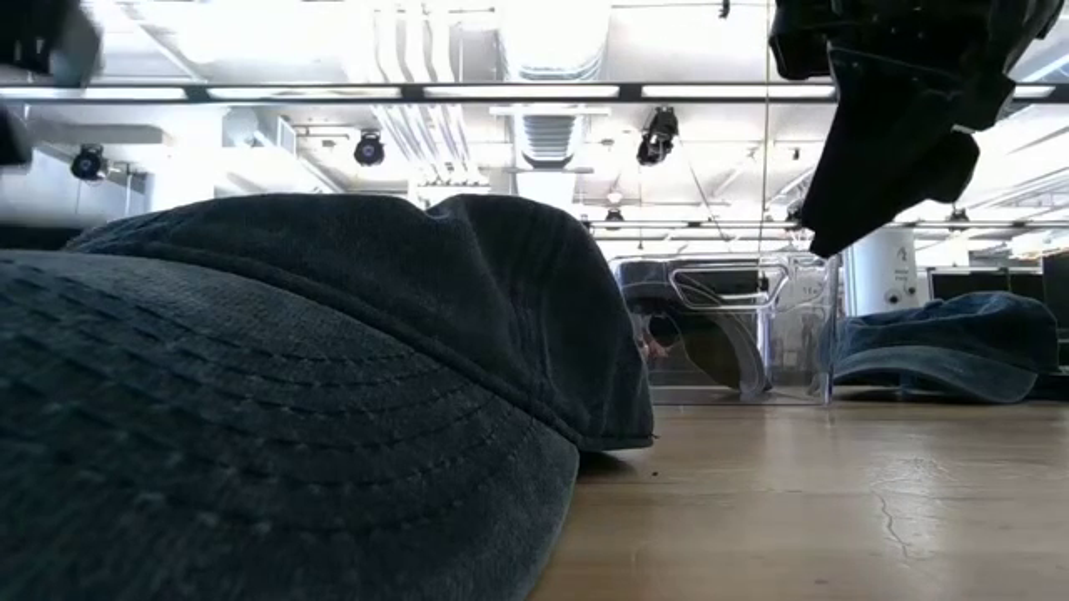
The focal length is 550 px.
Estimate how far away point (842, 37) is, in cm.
23.0
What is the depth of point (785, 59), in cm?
30.8
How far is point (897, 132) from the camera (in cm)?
22.7
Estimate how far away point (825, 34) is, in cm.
28.0
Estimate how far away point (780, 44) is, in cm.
29.7
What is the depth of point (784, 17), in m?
0.280
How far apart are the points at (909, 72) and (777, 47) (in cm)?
9.3
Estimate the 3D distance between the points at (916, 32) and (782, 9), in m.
0.084
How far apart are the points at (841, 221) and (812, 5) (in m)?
0.109
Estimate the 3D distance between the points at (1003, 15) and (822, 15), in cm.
10.0
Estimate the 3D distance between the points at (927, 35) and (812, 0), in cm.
7.5
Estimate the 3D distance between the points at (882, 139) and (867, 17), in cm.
6.6
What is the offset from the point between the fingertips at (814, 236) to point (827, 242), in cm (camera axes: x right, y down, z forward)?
1.4, 0.2, 1.4
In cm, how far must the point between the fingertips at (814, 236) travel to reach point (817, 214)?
2.5
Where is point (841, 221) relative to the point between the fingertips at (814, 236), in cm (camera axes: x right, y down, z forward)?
2.1, -0.9, 1.4
